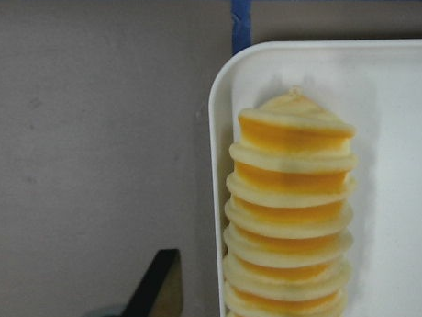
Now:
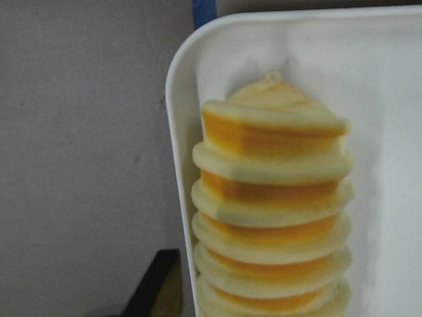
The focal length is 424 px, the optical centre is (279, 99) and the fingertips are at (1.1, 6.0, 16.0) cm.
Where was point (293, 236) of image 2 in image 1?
[310, 215]
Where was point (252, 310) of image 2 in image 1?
[273, 279]
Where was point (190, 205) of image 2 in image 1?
[223, 194]
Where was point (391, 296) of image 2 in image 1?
[383, 278]
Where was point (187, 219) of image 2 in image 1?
[219, 206]
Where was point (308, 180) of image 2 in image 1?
[324, 170]
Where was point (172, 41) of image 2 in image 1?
[213, 62]
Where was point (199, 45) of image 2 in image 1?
[237, 66]
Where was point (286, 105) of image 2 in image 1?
[307, 112]
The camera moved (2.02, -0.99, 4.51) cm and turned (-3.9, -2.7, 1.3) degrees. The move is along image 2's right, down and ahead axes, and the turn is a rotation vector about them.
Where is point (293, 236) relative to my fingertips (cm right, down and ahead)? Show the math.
In image 1: (310, 215)
Lens distortion: small
Without the rotation = (310, 215) rotated by (3.9, 2.7, -1.3) degrees = (332, 184)
Shift in y = 184 - 236 = -52 px
Pixels from centre = 184 - 99 = 85 px
Depth = (focal length × move down - pixels from centre × move ahead) / shift = (424 × (-0.99) - 85 × 4.51) / (-52) = (-419.76 - 383.35) / (-52) = -803.11 / (-52) = 15.4 cm
Right of the camera = (x - centre x) × depth / focal length = (293 - 279) × 15.4 / 424 = 0.5 cm
Down from the camera = (y - centre y) × depth / focal length = (236 - 99) × 15.4 / 424 = 5.0 cm
Offset = (right, down, depth) - fingertips = (0.5, 5.0, 15.4) - (1.1, 6.0, 16.0) = (-0.6, -1.0, -0.6) cm
If I closed now, would that point be between the fingertips? maybe
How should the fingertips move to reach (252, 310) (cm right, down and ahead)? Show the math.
In image 1: (273, 279)
Lens distortion: small
Without the rotation = (273, 279) rotated by (3.9, 2.7, -1.3) degrees = (297, 246)
Shift in y = 246 - 310 = -64 px
Pixels from centre = 246 - 99 = 147 px
Depth = (focal length × move down - pixels from centre × move ahead) / shift = (424 × (-0.99) - 147 × 4.51) / (-64) = (-419.76 - 662.97) / (-64) = -1082.73 / (-64) = 16.9 cm
Right of the camera = (x - centre x) × depth / focal length = (252 - 279) × 16.9 / 424 = -1.1 cm
Down from the camera = (y - centre y) × depth / focal length = (310 - 99) × 16.9 / 424 = 8.4 cm
Offset = (right, down, depth) - fingertips = (-1.1, 8.4, 16.9) - (1.1, 6.0, 16.0) = (-2.2, 2.4, 0.9) cm
If I closed now, would that point be between the fingertips? no
